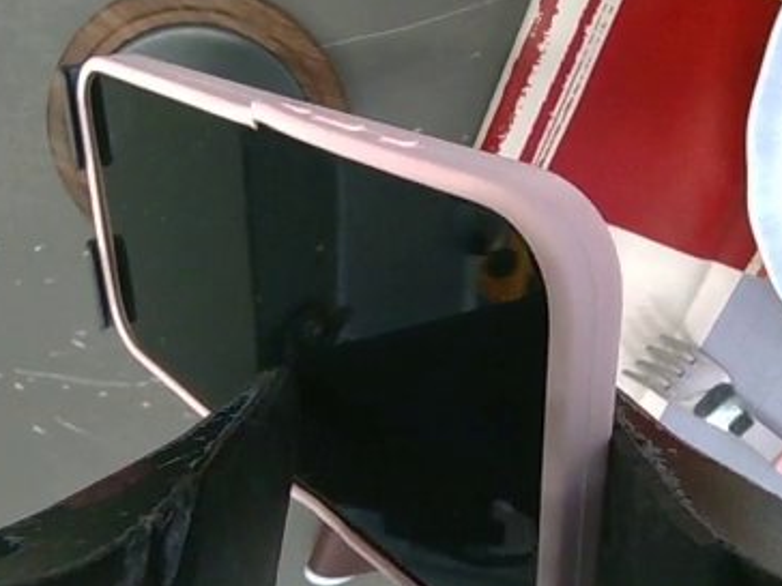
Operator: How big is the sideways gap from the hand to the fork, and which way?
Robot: right by 3.7 inches
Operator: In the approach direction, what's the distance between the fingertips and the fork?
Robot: about 4.2 inches
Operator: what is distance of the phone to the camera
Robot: about 4.6 inches
